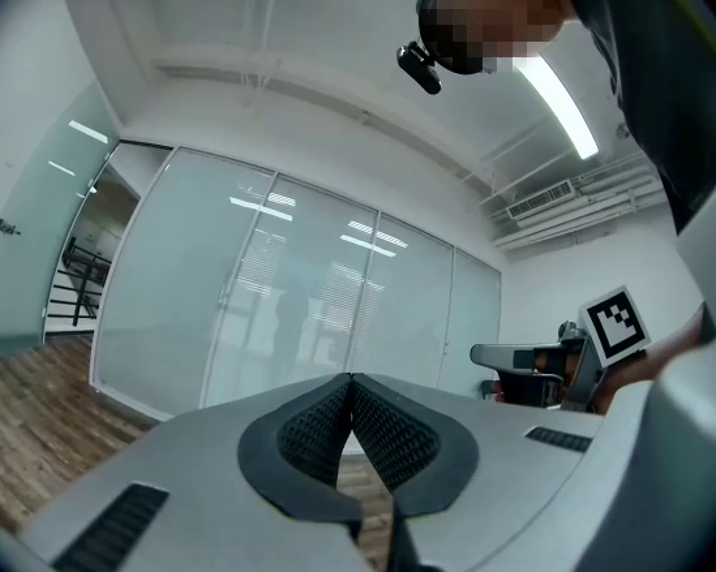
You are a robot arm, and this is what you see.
Which would the camera see as farther away: the surface at (475, 390) or the surface at (395, 353)?
(1) the surface at (395, 353) (2) the surface at (475, 390)
Answer:
2
Which would the camera see as farther away: the surface at (398, 154) or the surface at (219, 197)?
(1) the surface at (398, 154) (2) the surface at (219, 197)
Answer:
1
Which would the camera see as farther away: the surface at (231, 253) or the surface at (351, 184)?
(1) the surface at (231, 253) (2) the surface at (351, 184)
Answer:
2
The surface at (493, 162) — depth?
(1) 5.61 metres (2) 3.25 metres (3) 9.70 metres (4) 1.88 metres
Answer:
4
